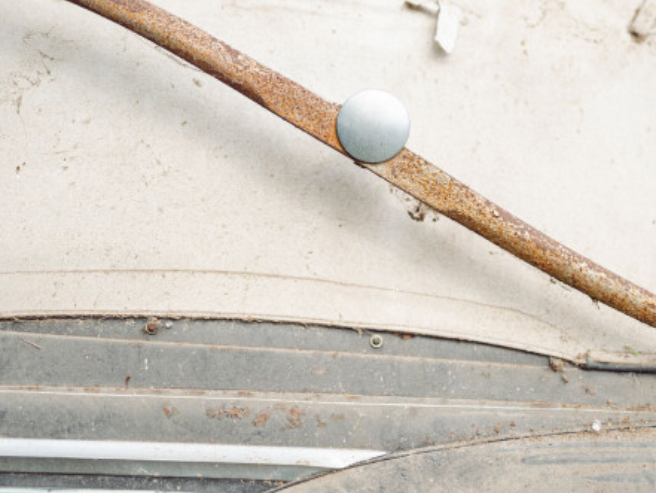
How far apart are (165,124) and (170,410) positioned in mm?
546

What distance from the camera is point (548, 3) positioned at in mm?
1860

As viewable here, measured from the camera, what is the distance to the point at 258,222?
1549 mm

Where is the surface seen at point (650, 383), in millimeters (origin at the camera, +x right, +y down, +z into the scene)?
(605, 255, 1519)

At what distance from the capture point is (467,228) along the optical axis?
4.85 ft

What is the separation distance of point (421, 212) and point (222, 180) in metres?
0.39

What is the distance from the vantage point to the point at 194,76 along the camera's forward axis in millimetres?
1589

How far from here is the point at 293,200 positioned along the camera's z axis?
156 centimetres

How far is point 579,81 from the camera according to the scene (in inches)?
70.6

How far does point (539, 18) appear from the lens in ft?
6.01

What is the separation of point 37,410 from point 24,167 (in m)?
0.46

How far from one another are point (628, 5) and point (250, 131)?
1028mm

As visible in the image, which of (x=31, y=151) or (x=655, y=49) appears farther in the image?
(x=655, y=49)

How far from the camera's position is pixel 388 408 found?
4.73 ft

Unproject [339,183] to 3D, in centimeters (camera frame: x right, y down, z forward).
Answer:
(2, -12, 157)

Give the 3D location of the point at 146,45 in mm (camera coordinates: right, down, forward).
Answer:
(-361, -400, 1598)

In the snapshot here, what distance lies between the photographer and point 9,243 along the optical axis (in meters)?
1.51

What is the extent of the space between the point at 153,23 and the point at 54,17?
29 cm

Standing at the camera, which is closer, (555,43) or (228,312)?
(228,312)

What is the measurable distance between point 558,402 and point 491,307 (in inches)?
8.3

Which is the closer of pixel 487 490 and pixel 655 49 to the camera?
pixel 487 490
